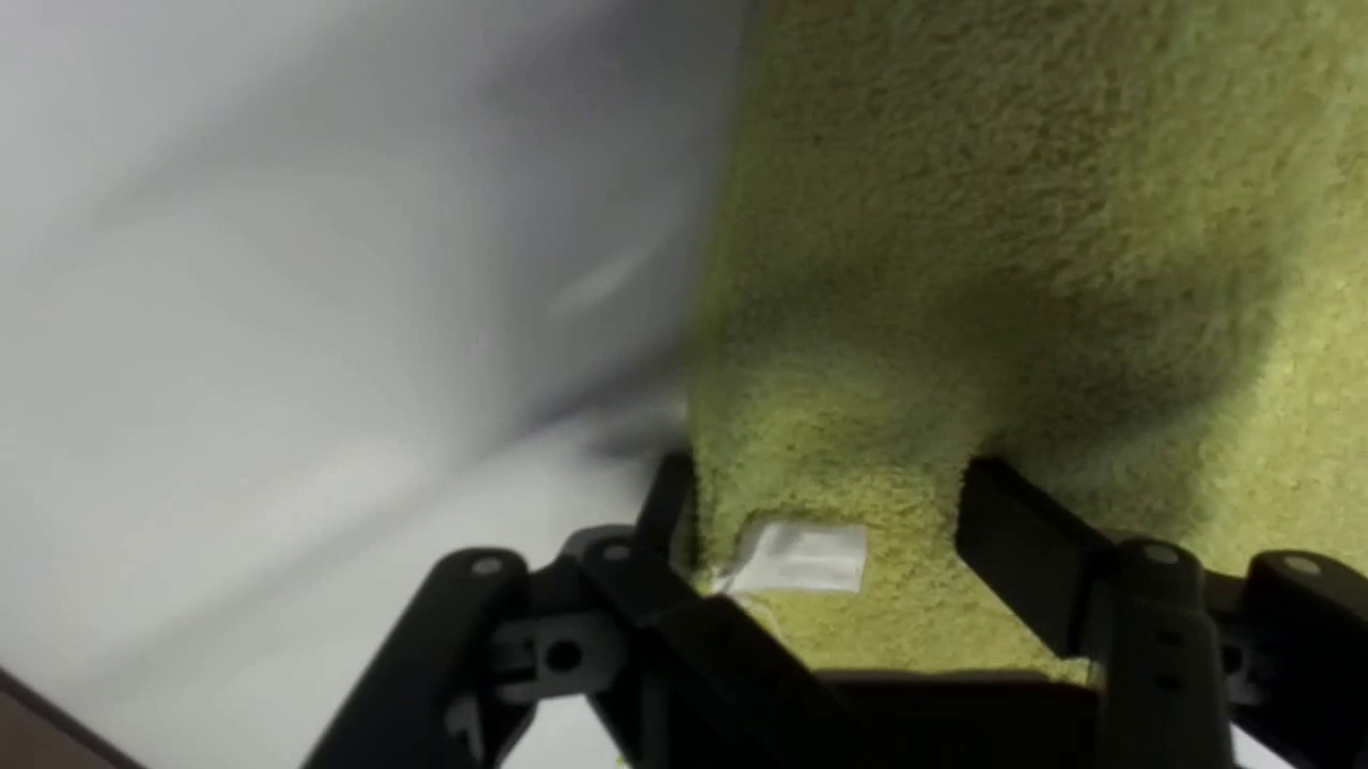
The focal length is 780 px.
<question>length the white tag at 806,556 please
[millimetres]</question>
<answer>Around 27 millimetres.</answer>
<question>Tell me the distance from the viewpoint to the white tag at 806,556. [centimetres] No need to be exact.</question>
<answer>Around 15 centimetres.</answer>
